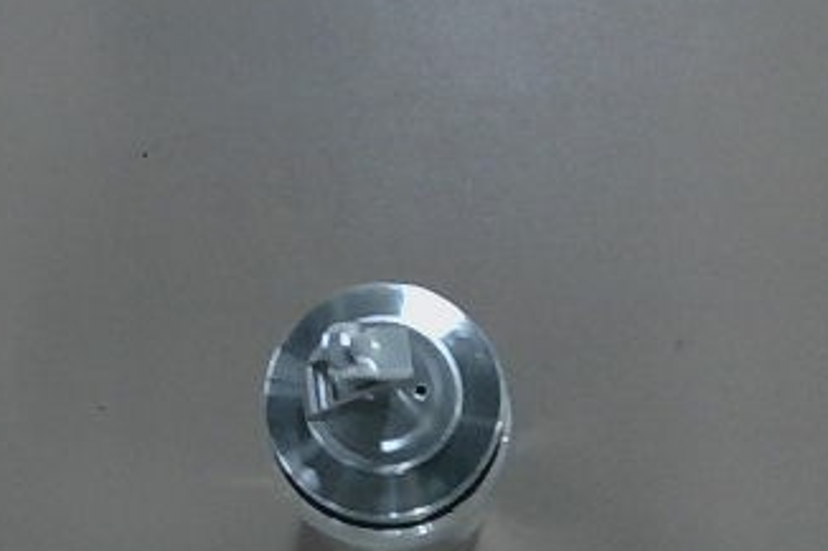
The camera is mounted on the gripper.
Question: For the metal cap at <384, 387>, is its width over 10 cm?
Answer: Nope

Question: Range to the metal cap at <384, 387> in centimetres? Roughly is fine.
Answer: Approximately 24 cm

